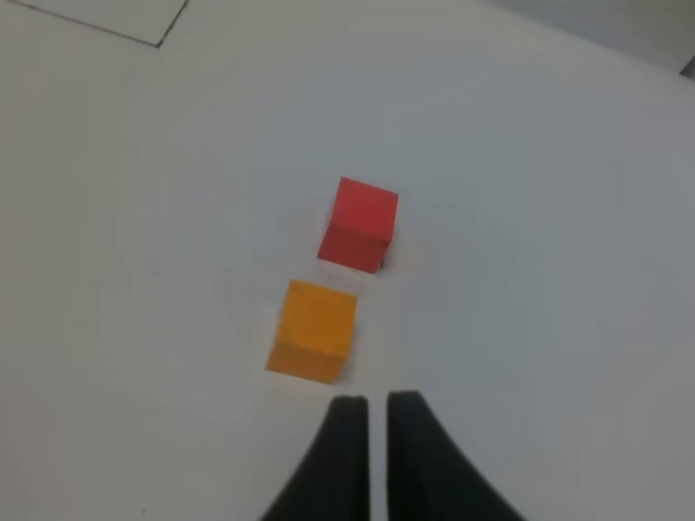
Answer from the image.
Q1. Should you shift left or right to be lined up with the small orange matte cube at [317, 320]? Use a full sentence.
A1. The lateral correction needed for the small orange matte cube at [317, 320] is to the left.

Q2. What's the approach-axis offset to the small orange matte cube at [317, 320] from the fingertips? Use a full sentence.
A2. Ignoring sideways offset, the small orange matte cube at [317, 320] is ahead of the fingertips along the approach axis by 22 cm.

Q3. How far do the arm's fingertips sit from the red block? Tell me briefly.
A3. Distance from the fingertips to the red block: 29 cm.

